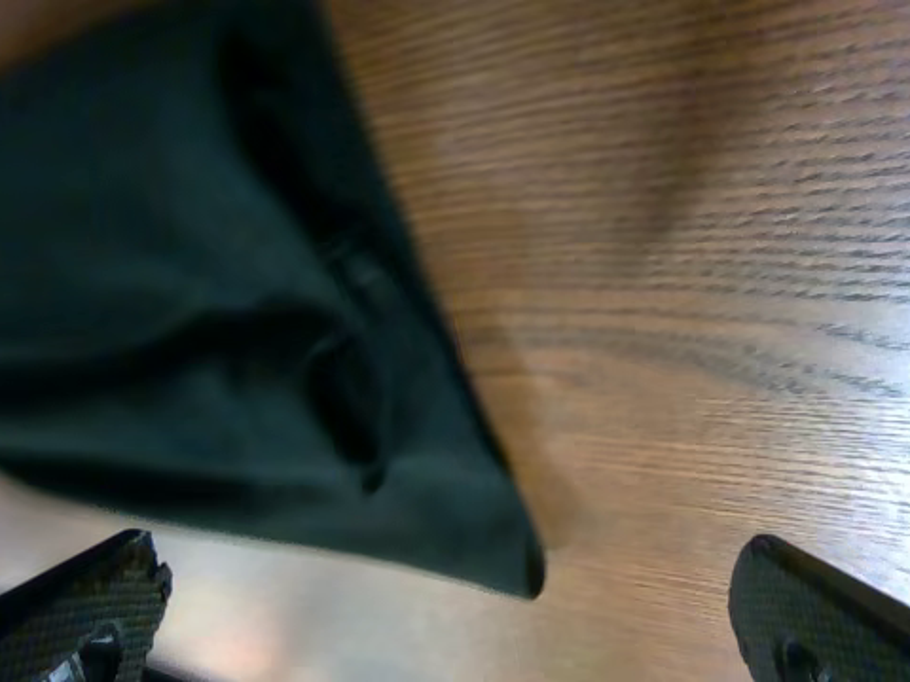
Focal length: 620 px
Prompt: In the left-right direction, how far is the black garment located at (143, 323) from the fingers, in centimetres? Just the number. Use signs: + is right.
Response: -9.5

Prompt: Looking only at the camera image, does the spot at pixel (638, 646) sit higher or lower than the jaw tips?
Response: lower

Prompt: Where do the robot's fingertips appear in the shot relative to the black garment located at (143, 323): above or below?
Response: below

